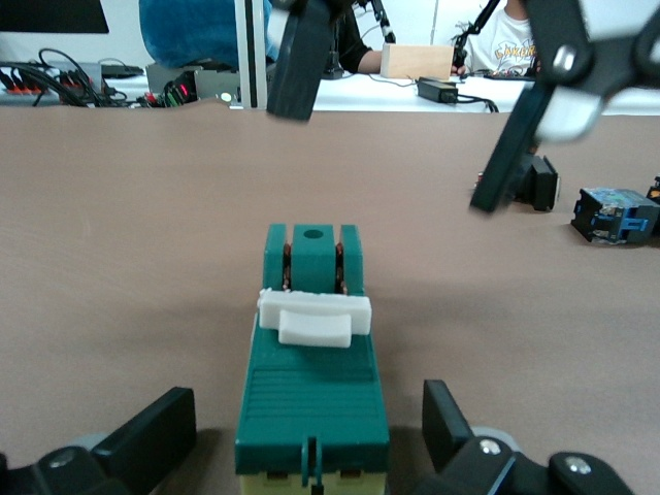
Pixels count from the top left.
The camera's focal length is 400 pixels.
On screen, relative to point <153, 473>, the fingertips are higher.
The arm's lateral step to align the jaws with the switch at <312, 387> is 0.4 cm to the right.
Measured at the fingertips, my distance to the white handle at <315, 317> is 5.2 cm.
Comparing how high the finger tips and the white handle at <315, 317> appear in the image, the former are lower.
